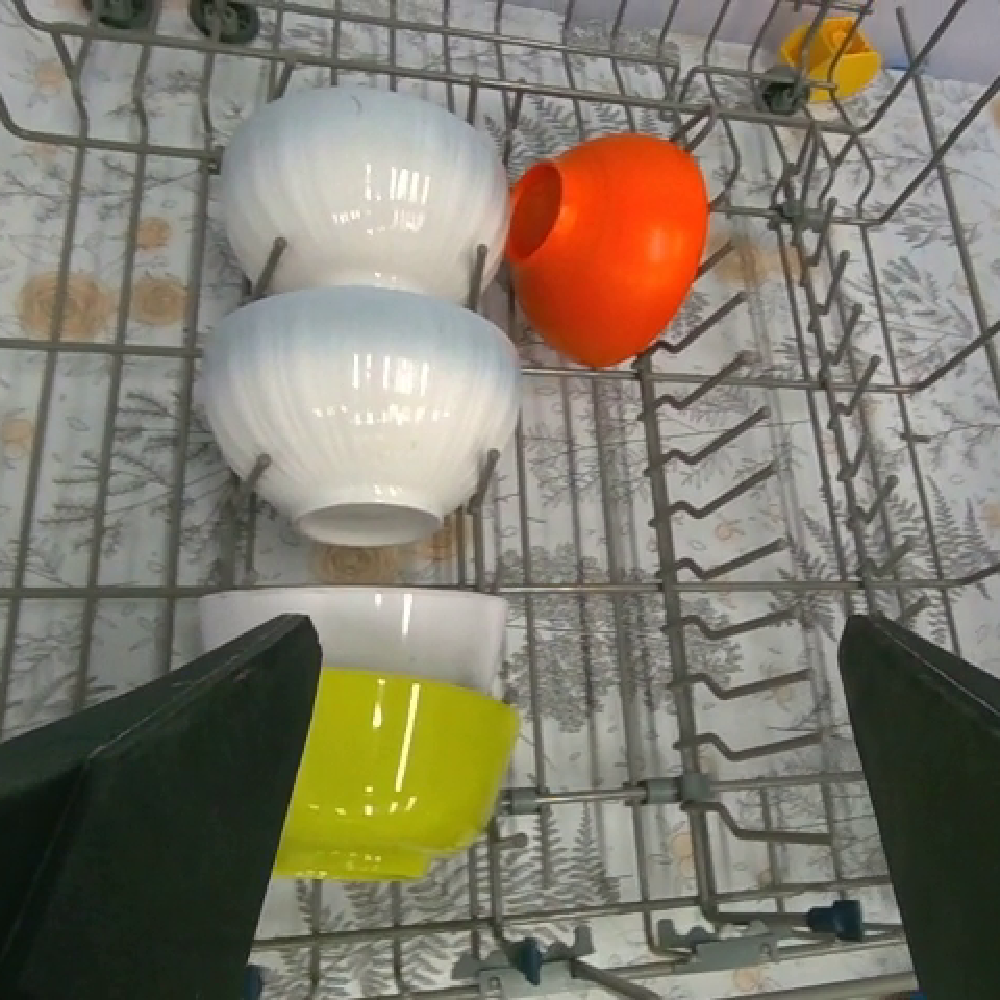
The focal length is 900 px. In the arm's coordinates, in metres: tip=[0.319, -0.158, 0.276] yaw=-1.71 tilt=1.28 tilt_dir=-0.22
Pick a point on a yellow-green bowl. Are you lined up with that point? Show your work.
Yellow-green bowl: pixel (413, 738)
Where the gripper would land if lowered vertically: (460, 740)
Offset right in the picture ≈ -0.015 m
Offset up in the picture ≈ -0.001 m
Picture right, in the arm's axes = (cos(yaw), sin(yaw)) = (cos(-1.71), sin(-1.71)) = (-0.139, -0.990)
Picture up, in the arm's axes = (-sin(yaw), cos(yaw)) = (0.990, -0.139)
Move = offset right × picture right + offset up × picture up = -0.015 × (-0.139, -0.990) + (-0.001) × (0.990, -0.139) = (0.001, 0.015) m
New position = tip + move = (0.319, -0.158) + (0.001, 0.015) = (0.320, -0.143) m
Distance to move = √(0.001² + 0.015²) = 0.015 m
Lined up (within 0.02 m)? 0.015 < 0.02, so yes
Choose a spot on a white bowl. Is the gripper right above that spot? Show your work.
White bowl: pixel (363, 176)
Where the gripper would land if lowered vertically: (460, 740)
Offset right in the picture ≈ -0.050 m
Offset up in the picture ≈ 0.199 m
Picture right, in the arm's axes = (cos(yaw), sin(yaw)) = (cos(-1.71), sin(-1.71)) = (-0.139, -0.990)
Picture up, in the arm's axes = (-sin(yaw), cos(yaw)) = (0.990, -0.139)
Move = offset right × picture right + offset up × picture up = -0.050 × (-0.139, -0.990) + 0.199 × (0.990, -0.139) = (0.204, 0.022) m
New position = tip + move = (0.319, -0.158) + (0.204, 0.022) = (0.523, -0.136) m
Distance to move = √(0.204² + 0.022²) = 0.205 m
Lined up (within 0.02 m)? 0.205 ≥ 0.02, so no
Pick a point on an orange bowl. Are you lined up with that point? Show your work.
Orange bowl: pixel (609, 223)
Where the gripper would land if lowered vertically: (460, 740)
Offset right in the picture ≈ 0.052 m
Offset up in the picture ≈ 0.222 m
Picture right, in the arm's axes = (cos(yaw), sin(yaw)) = (cos(-1.71), sin(-1.71)) = (-0.139, -0.990)
Picture up, in the arm's axes = (-sin(yaw), cos(yaw)) = (0.990, -0.139)
Move = offset right × picture right + offset up × picture up = 0.052 × (-0.139, -0.990) + 0.222 × (0.990, -0.139) = (0.213, -0.082) m
New position = tip + move = (0.319, -0.158) + (0.213, -0.082) = (0.532, -0.240) m
Distance to move = √(0.213² + (-0.082)²) = 0.228 m
Lined up (within 0.02 m)? 0.228 ≥ 0.02, so no
